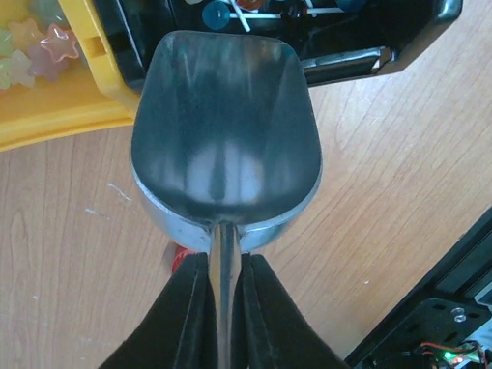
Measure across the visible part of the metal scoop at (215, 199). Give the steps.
Physical size ≈ 4.1 cm
Endpoints: (144, 195), (303, 206)
Size in the image = √((303 − 144)² + (206 − 195)²) = 159 px
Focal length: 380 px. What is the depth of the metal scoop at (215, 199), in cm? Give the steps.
Distance = focal length × physical size / size in the image = 380 × 4.1 / 159 = 9.8 cm
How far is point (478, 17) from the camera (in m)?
0.201
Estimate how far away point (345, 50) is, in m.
0.167
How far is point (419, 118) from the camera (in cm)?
23.4
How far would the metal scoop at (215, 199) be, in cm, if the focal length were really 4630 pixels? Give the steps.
Distance = focal length × physical size / size in the image = 4630 × 4.1 / 159 = 119.4 cm
